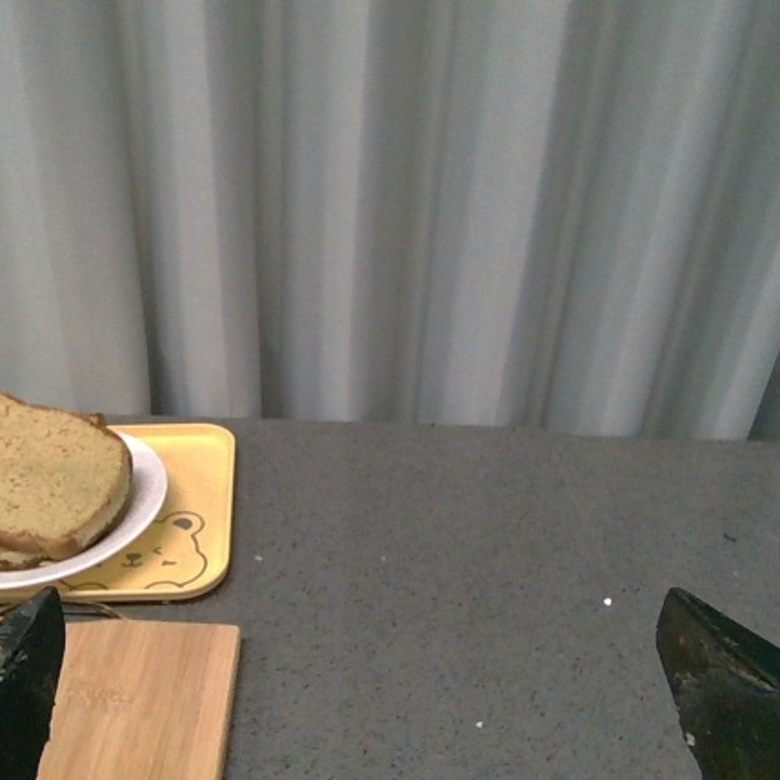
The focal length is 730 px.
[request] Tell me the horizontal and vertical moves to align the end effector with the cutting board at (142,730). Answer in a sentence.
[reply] It needs 0.084 m left and 0.249 m down.
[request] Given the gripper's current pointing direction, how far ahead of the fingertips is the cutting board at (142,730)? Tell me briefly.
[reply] Around 0.176 m forward.
